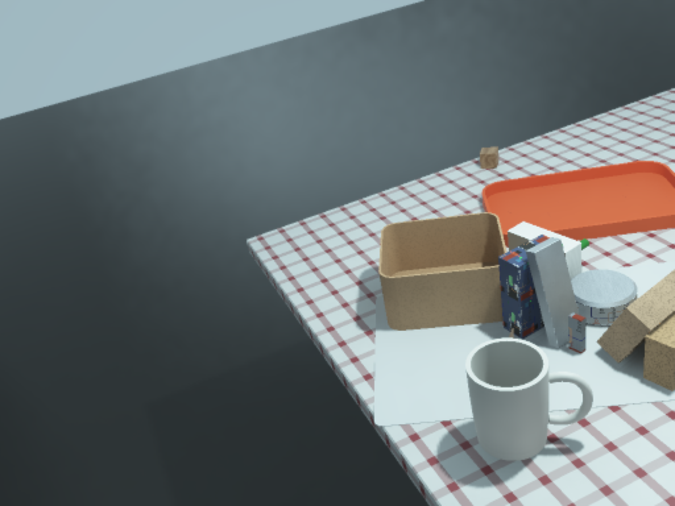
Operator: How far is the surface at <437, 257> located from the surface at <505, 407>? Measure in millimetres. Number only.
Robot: 398
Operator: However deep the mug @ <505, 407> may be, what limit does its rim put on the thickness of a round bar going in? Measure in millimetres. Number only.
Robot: 72
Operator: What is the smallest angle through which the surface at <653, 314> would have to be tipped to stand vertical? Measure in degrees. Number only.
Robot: 60
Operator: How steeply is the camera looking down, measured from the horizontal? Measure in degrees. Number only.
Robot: 30
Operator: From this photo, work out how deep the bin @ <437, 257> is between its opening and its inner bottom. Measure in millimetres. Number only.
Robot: 83
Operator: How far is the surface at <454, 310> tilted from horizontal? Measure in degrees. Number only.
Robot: 90
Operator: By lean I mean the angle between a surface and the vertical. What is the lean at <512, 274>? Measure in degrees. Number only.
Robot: 0
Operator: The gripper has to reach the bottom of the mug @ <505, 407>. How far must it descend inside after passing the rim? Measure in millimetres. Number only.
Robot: 98
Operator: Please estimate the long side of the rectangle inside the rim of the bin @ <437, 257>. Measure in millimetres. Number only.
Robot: 162
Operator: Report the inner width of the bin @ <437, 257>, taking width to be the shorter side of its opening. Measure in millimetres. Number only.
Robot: 143
